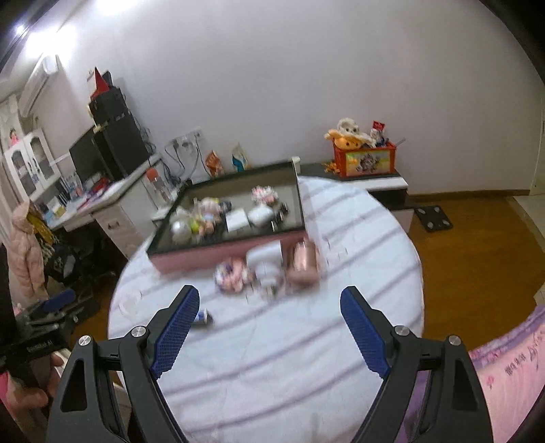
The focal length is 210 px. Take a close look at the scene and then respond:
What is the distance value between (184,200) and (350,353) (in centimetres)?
47.5

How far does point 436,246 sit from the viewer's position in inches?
39.57

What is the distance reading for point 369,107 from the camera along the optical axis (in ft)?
3.181

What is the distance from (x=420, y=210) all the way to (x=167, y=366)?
165.9 cm

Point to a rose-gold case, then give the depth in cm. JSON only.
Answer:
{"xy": [301, 264], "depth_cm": 26.4}

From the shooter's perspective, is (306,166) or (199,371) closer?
(199,371)

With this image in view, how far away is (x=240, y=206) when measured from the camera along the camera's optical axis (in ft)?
1.507

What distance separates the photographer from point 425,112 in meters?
0.892

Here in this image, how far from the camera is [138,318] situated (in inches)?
11.40

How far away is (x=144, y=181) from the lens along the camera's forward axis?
43.96 inches

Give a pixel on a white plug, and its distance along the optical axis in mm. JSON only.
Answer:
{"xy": [267, 264], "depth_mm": 276}

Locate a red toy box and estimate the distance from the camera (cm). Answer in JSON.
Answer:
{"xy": [364, 160], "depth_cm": 96.5}

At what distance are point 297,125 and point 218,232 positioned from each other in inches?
39.31

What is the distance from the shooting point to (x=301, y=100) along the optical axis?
1010mm

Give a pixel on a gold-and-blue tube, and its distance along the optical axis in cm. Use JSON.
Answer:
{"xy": [203, 319], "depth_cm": 26.2}

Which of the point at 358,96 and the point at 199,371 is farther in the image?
the point at 358,96

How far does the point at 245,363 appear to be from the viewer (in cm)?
21.2

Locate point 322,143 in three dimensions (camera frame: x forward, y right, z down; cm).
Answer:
(117.3, 33.1, -54.7)

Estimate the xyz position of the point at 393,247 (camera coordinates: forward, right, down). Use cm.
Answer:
(27.9, 18.9, 2.2)

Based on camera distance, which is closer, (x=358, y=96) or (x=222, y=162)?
(x=358, y=96)

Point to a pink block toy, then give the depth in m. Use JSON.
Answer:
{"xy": [232, 278], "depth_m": 0.293}

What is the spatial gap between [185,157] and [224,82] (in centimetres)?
57.0
